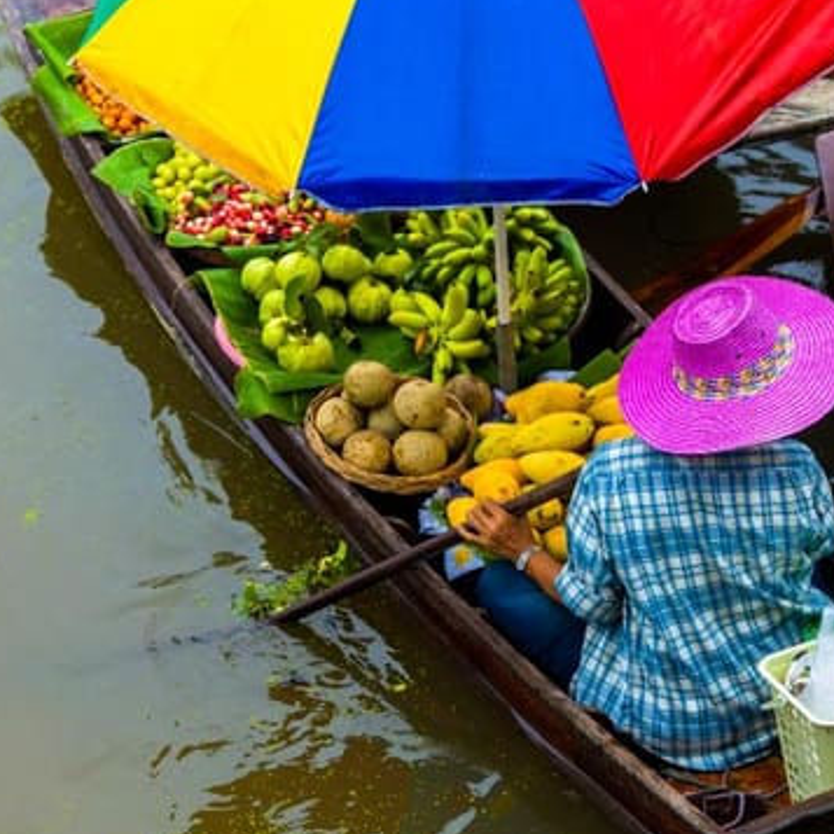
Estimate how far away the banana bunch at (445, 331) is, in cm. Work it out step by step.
Edges: (406, 289), (465, 371)
Physical size ≈ 27.1 cm
Size in pixels = √((465 - 406)² + (371 - 289)²) = 101 px
Focal length ≈ 2000 px
Depth = focal length · physical size / size in pixels = 2000 · 27.1 / 101 = 536.6 cm
